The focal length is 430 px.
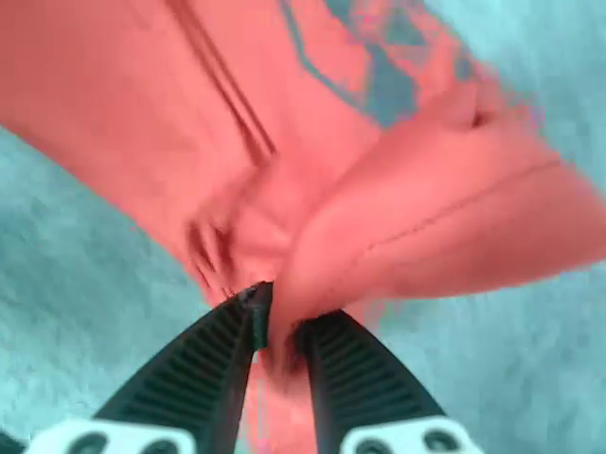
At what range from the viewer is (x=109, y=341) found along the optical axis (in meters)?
0.211

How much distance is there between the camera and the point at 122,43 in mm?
155

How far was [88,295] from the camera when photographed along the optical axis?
200 millimetres

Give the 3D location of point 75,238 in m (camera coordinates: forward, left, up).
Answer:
(0.188, 0.104, -0.005)

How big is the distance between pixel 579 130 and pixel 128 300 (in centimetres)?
20.7

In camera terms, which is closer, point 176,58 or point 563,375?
point 176,58

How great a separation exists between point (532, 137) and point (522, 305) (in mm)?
81

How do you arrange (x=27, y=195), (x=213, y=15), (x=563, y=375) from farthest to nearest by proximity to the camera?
(x=563, y=375) → (x=27, y=195) → (x=213, y=15)

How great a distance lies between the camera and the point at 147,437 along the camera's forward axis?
0.230 ft

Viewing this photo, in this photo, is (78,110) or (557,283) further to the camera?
(557,283)

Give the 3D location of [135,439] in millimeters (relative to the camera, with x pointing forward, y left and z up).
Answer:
(69, 29, -34)

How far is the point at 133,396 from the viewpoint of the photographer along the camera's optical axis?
3.24 inches

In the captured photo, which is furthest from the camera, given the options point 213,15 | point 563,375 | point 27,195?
point 563,375

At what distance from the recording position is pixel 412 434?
7.3 cm

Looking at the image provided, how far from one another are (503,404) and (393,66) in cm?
18.3

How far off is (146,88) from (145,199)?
44 mm

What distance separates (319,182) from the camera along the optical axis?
17.0 cm

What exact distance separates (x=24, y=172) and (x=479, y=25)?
0.186 m

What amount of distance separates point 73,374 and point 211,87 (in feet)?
0.536

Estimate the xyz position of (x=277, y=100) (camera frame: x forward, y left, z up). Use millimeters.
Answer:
(164, 13, 49)

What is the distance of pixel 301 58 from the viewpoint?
0.157 m

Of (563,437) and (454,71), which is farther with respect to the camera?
(563,437)

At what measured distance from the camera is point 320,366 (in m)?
0.098
